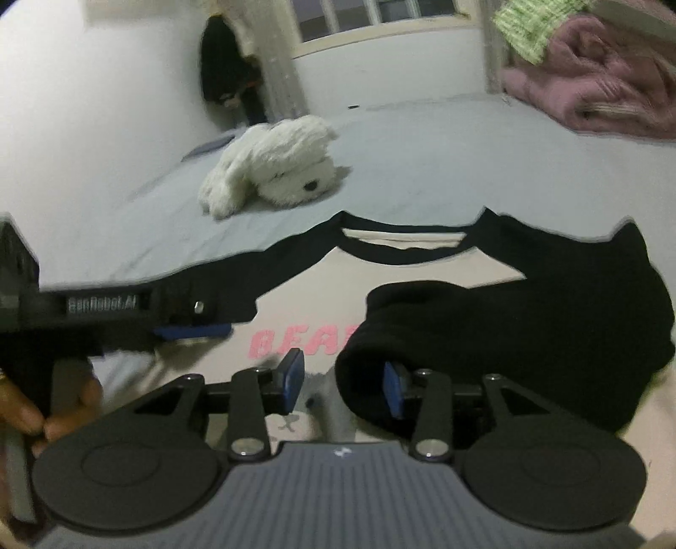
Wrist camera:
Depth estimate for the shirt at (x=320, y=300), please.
9.6 inches
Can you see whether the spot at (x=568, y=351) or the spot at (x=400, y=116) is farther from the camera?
the spot at (x=400, y=116)
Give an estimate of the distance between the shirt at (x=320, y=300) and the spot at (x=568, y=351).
7.0 inches
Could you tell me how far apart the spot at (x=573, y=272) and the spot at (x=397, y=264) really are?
5.7 inches
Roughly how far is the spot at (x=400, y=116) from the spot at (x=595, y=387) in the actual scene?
37.1 inches
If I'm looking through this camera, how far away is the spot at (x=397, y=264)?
10.1 inches
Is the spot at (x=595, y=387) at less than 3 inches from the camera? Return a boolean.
false
